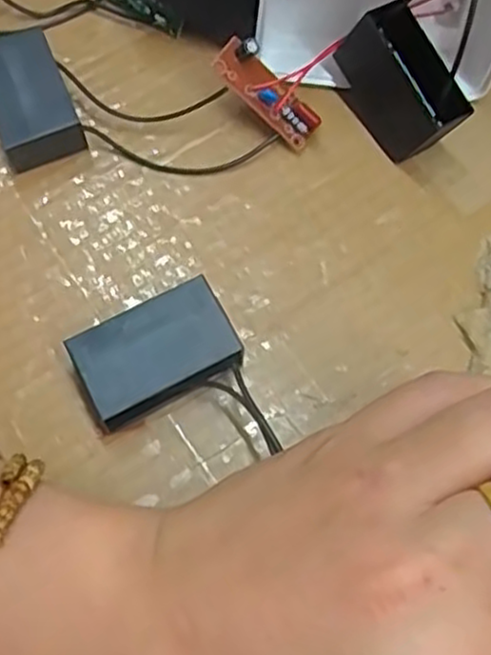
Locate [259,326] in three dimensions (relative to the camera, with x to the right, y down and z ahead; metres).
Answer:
(0.004, -0.001, 0.240)

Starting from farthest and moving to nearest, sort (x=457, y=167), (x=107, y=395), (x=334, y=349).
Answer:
(x=457, y=167) → (x=334, y=349) → (x=107, y=395)

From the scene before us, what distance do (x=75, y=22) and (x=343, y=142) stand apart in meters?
0.119

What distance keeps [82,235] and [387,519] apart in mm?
144

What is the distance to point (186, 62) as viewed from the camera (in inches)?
10.67

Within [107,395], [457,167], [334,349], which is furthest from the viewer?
[457,167]

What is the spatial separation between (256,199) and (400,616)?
0.152 m

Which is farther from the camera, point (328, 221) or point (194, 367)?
point (328, 221)

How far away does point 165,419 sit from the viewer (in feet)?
0.750

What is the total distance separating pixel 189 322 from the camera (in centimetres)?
22.2

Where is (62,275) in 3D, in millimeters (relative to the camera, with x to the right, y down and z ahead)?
(-62, -18, 242)

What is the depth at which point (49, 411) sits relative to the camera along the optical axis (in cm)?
22.9

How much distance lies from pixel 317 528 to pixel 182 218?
130 millimetres

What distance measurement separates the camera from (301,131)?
0.845 ft

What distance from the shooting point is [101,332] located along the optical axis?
0.219 meters

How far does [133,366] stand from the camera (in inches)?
8.51

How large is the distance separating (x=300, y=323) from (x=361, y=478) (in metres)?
0.089

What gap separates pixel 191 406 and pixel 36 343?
55 millimetres

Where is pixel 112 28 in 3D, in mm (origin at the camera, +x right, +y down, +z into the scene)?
(-53, -120, 277)

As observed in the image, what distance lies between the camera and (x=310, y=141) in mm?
262

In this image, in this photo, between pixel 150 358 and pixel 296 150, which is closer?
pixel 150 358

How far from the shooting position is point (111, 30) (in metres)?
0.277
